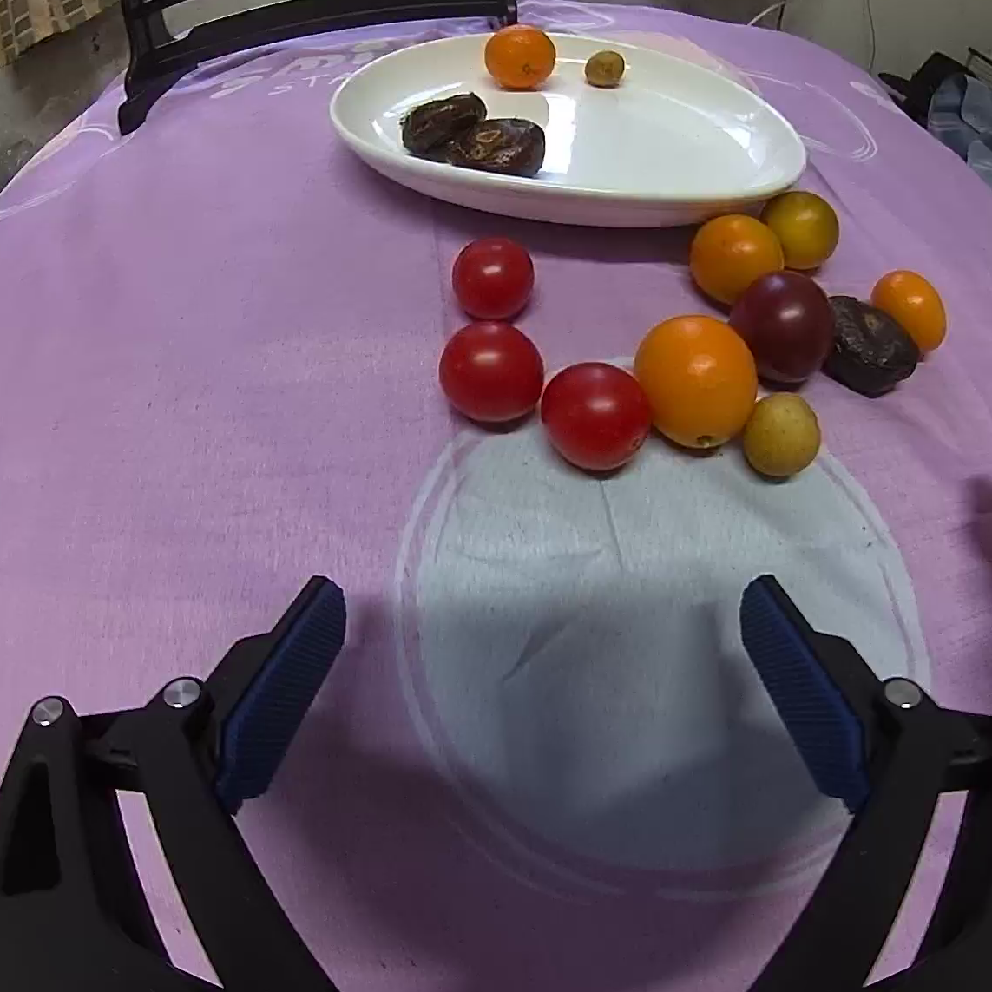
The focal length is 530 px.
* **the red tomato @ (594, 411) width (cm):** 3.0
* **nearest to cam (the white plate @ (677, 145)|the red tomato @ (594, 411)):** red tomato
